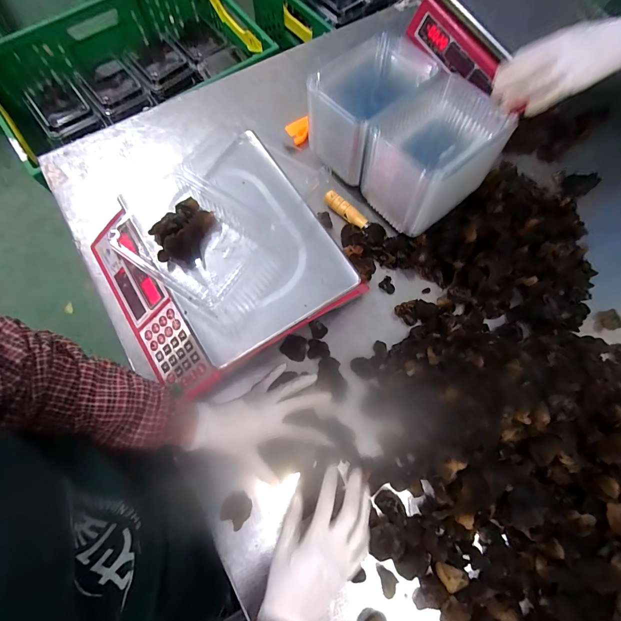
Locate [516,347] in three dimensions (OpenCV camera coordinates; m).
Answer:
(0.307, 0.056, 0.509)

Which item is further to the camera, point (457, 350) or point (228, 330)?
point (457, 350)

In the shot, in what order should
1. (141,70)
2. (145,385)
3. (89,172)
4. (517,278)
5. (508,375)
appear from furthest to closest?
(141,70) → (89,172) → (517,278) → (508,375) → (145,385)

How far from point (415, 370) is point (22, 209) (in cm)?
182.6

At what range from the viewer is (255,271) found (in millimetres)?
461

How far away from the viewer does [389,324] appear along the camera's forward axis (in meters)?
0.55

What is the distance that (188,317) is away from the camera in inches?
17.29

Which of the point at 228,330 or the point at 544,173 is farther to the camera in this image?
the point at 544,173

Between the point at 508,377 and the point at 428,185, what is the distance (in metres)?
0.28

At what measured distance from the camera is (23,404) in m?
0.31

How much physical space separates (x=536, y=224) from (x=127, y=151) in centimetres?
73.3

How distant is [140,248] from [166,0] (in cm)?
75.5

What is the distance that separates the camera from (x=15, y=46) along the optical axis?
76.0 cm

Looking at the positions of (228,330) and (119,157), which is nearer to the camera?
(228,330)

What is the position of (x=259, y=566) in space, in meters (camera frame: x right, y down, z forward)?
(-0.066, 0.330, 0.440)

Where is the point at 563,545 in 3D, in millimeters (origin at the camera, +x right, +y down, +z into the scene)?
(316, 293, 426)

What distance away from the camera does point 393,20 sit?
2.394ft

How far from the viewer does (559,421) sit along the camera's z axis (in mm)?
452

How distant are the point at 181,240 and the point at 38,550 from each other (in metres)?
0.34

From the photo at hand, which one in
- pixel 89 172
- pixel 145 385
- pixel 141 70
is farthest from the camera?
pixel 141 70

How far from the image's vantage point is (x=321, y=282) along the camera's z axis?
0.46 m

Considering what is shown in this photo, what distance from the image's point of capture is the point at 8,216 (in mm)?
1506

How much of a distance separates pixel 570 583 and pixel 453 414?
0.23 meters
